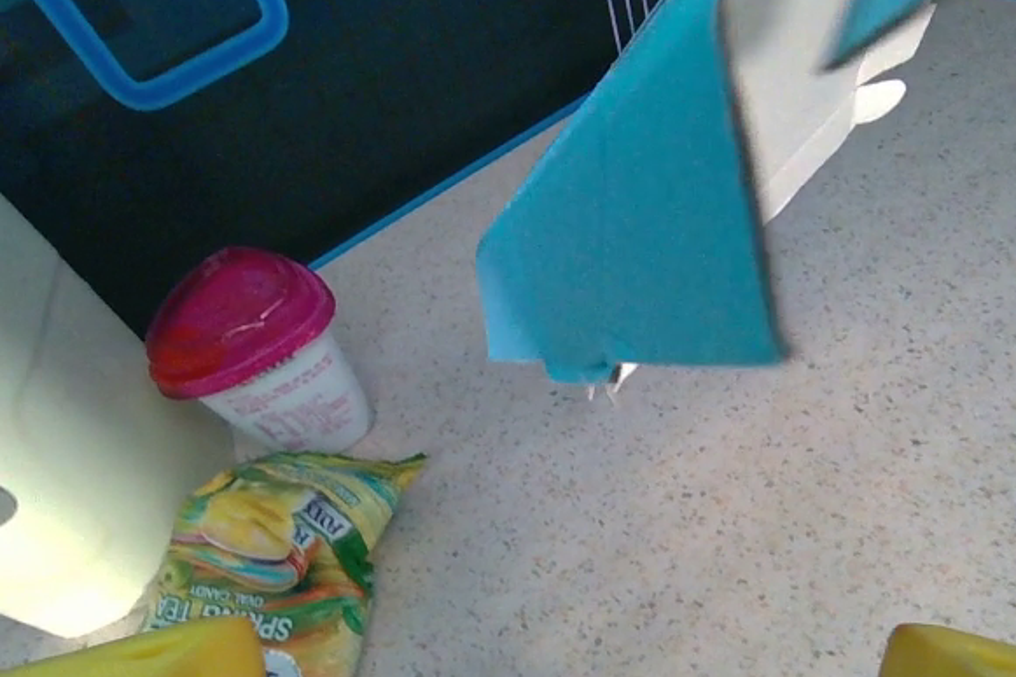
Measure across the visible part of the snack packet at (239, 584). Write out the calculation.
Real span ≈ 10.6 cm
Edges: (164, 560), (366, 625)
Span in the image = √((366 − 164)² + (625 − 560)²) = 212 px
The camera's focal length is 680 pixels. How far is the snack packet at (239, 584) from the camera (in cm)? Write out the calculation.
Distance = focal length × real span ÷ span in the image = 680 × 10.6 ÷ 212 = 34.0 cm
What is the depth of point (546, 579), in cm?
33.0
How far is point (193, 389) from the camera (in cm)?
33.1
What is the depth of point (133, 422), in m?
0.332
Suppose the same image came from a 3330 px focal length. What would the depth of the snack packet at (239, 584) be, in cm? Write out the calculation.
Distance = focal length × real span ÷ span in the image = 3330 × 10.6 ÷ 212 = 166.5 cm
